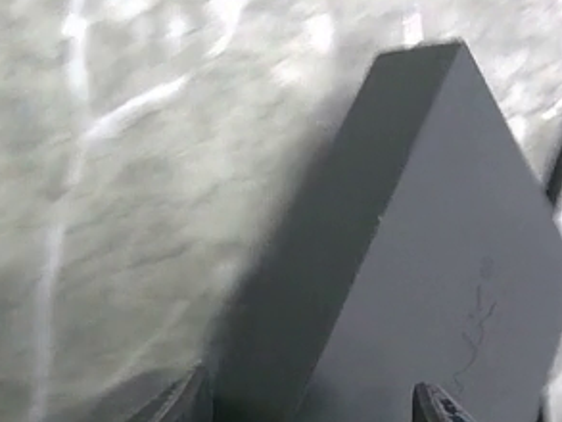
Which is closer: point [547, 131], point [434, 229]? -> point [434, 229]
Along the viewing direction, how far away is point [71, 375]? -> approximately 16.0 centimetres
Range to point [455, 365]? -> approximately 18.2 centimetres
